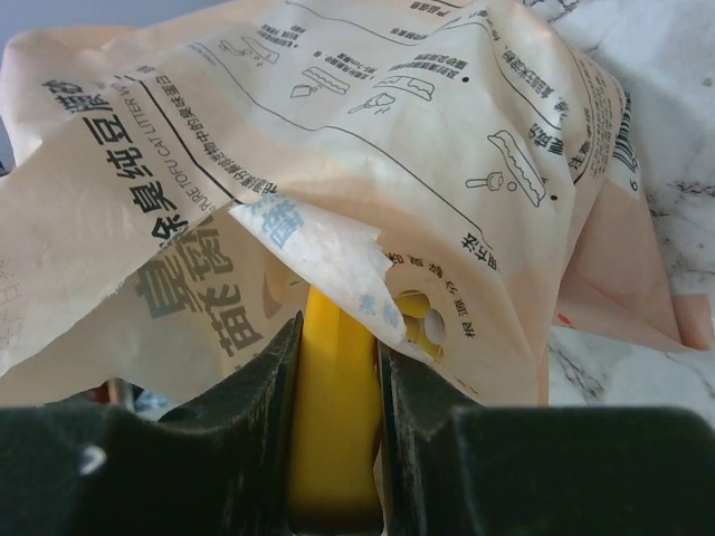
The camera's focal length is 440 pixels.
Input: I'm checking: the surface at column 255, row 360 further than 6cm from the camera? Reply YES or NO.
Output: YES
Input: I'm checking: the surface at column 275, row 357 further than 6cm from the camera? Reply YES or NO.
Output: YES
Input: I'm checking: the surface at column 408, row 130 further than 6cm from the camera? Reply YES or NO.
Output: YES
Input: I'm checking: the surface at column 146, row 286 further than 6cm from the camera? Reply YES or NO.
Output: YES
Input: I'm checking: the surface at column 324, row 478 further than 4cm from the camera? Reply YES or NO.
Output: YES
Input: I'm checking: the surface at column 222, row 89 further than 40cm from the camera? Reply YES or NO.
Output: NO
